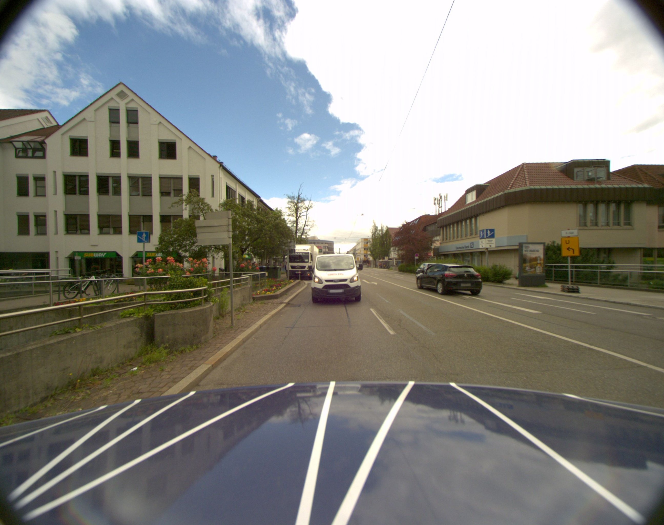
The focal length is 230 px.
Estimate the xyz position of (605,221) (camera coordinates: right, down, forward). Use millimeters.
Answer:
(24861, -4003, 21253)

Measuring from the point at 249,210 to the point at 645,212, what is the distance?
118 feet

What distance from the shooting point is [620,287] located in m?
15.0

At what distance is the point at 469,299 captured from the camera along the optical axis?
32.9 feet

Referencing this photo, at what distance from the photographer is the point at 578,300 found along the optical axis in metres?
9.75

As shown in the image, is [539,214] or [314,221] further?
[314,221]

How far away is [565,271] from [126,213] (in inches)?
1344

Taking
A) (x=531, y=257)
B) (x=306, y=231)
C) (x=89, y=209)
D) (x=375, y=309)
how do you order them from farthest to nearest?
(x=306, y=231)
(x=89, y=209)
(x=531, y=257)
(x=375, y=309)

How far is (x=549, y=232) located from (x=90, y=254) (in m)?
40.3

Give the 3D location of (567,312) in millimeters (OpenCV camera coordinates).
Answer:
(7522, 1522, 7505)

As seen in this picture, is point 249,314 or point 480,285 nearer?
point 249,314

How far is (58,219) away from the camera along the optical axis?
19.7 m

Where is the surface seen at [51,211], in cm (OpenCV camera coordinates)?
(-2366, -450, 1954)

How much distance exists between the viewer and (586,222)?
825 inches

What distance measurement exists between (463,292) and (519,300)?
320cm

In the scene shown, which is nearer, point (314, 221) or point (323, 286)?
point (323, 286)

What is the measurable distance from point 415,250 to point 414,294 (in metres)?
22.0

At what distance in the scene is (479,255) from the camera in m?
28.5

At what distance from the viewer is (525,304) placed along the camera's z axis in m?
9.03

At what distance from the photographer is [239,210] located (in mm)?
13719

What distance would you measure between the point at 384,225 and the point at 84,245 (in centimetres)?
6045

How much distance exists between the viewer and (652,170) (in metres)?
24.4

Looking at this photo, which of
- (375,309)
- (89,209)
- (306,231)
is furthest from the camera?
(306,231)
